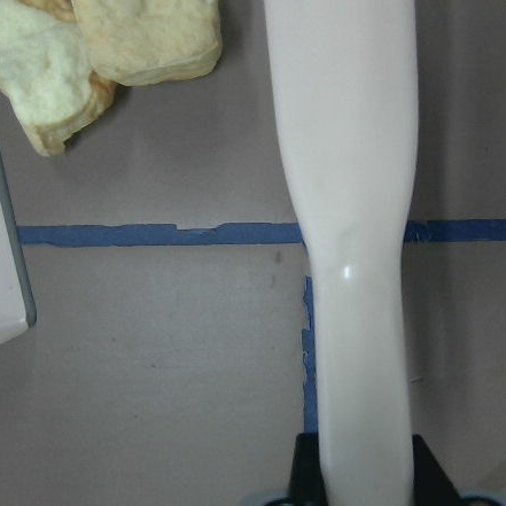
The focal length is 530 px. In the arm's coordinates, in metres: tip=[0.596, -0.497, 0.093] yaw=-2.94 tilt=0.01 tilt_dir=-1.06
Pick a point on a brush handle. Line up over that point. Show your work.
Brush handle: at (343, 56)
Where the gripper would land: (360, 467)
Error right in the picture: about -0.003 m
Error up in the picture: about 0.113 m
Picture right, in the arm's axes = (cos(yaw), sin(yaw)) = (cos(-2.94), sin(-2.94)) = (-0.980, -0.200)
Picture up, in the arm's axes = (-sin(yaw), cos(yaw)) = (0.200, -0.980)
Move = error right * picture right + error up * picture up = -0.003 * (-0.980, -0.200) + 0.113 * (0.200, -0.980) = (0.026, -0.110) m
Target = tip + move = (0.596, -0.497) + (0.026, -0.110) = (0.622, -0.607) m
Length of the move = sqrt(0.026^2 + (-0.110)^2) = 0.113 m
Lined up before moving (within 0.02 m)? 0.113 >= 0.02, so no
